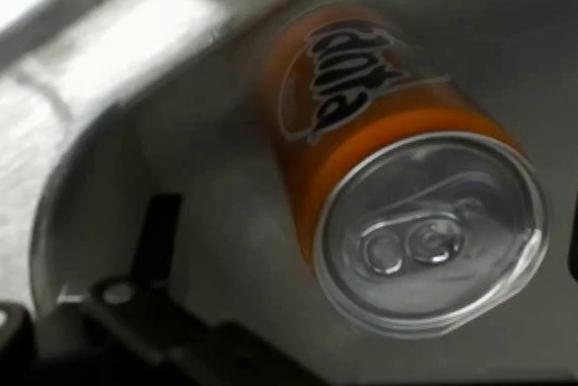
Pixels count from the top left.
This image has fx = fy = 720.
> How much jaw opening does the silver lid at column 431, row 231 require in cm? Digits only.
5.2
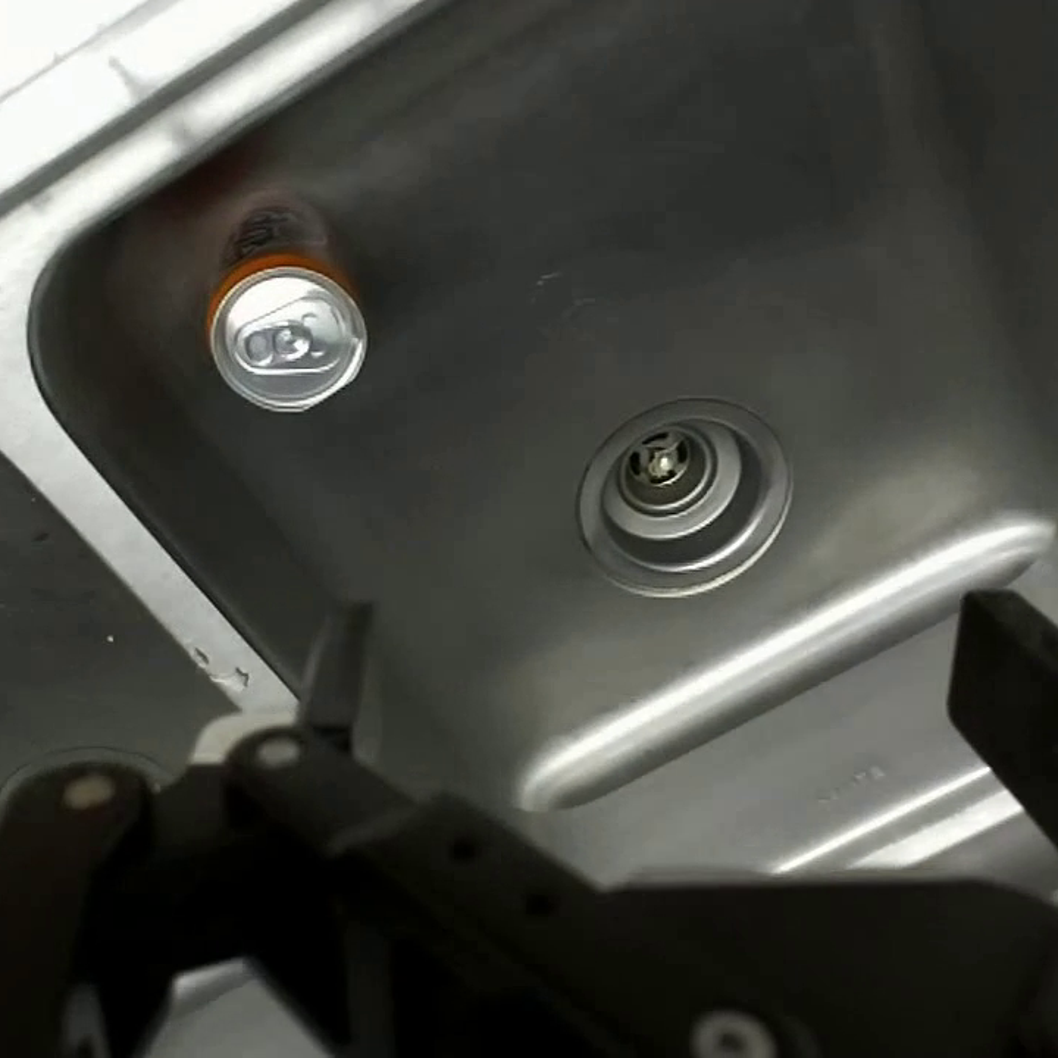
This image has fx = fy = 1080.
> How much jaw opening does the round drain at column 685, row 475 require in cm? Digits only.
11.1
